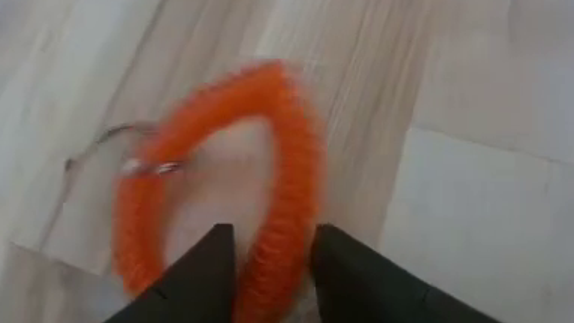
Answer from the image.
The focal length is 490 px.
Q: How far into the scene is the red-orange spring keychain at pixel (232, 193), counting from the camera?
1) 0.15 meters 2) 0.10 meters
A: 2
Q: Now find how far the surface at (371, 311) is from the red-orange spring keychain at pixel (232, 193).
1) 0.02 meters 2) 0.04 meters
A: 2
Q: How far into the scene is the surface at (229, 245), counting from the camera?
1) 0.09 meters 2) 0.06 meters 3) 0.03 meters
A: 1
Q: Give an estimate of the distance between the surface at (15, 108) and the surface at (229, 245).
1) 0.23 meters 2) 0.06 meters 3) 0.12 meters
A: 2
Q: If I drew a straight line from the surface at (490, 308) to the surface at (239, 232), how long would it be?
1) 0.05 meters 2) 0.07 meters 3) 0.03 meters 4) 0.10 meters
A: 1
